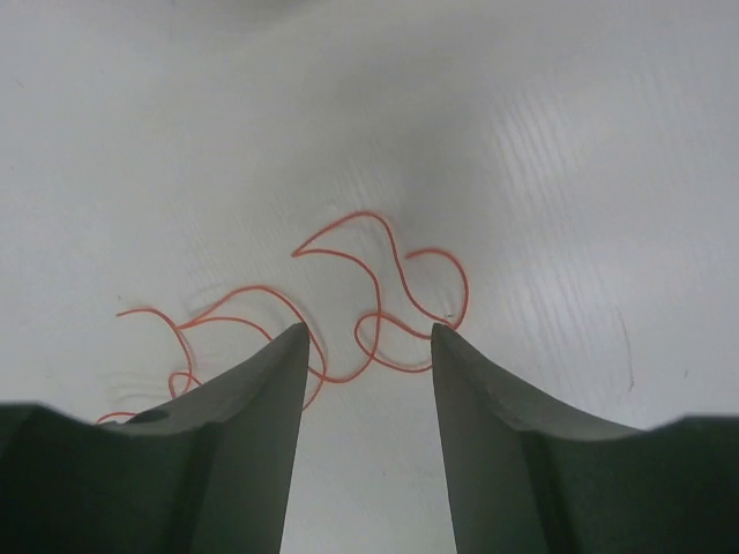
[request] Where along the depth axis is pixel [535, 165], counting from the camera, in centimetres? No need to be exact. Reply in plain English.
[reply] 22 centimetres, roughly.
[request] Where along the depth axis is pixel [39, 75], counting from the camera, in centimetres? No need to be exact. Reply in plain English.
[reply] 26 centimetres, roughly.
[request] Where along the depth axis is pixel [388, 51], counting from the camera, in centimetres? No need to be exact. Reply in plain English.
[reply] 22 centimetres, roughly.
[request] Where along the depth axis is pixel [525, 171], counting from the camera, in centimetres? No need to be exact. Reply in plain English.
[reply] 23 centimetres, roughly.
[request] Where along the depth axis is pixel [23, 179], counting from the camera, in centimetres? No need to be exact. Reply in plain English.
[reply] 28 centimetres, roughly.
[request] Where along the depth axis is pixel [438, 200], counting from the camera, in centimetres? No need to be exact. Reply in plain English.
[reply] 24 centimetres, roughly.
